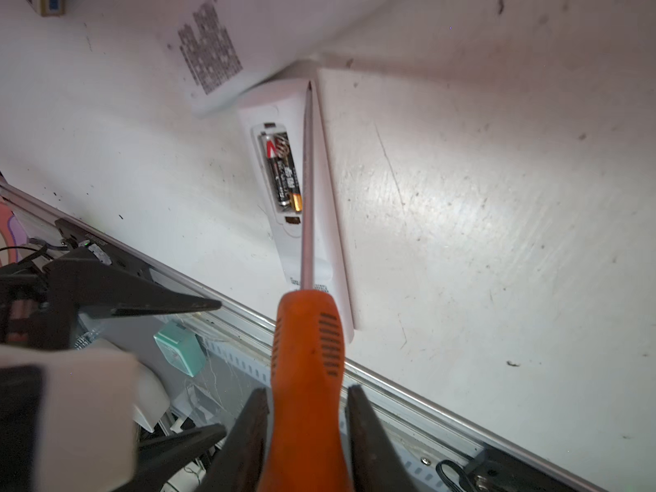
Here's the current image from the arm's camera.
- Which has the larger depth value, the spot at pixel column 168, row 189 or the spot at pixel column 559, row 431?
- the spot at pixel column 168, row 189
- From this vantage point, how far off is the spot at pixel column 497, row 114?
- 125 millimetres
- If you measured from the camera, would the spot at pixel column 55, row 160 or the spot at pixel column 388, row 66 be closer?
- the spot at pixel column 388, row 66
- What is the distance between the camera and the spot at pixel column 197, row 240?
- 271 millimetres
- What's the distance to the spot at pixel column 123, row 221 from the camera position?
- 317 millimetres
- Estimate, in the real 3D scene, the distance from the spot at pixel column 497, row 114 to the spot at pixel column 559, row 431.
- 205 millimetres
- Distance between the spot at pixel column 197, row 240 and the spot at pixel column 388, row 66 please
- 226 millimetres
